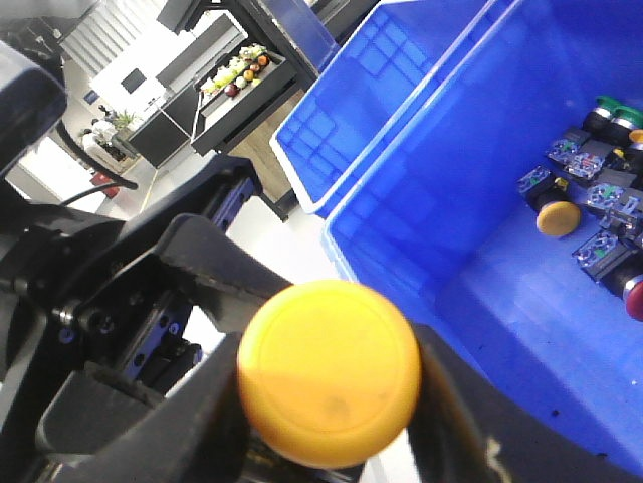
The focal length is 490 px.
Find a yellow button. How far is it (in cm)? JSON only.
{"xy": [330, 373], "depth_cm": 9.4}
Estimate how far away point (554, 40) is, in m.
0.479
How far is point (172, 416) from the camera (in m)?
0.079
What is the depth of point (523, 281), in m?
0.480
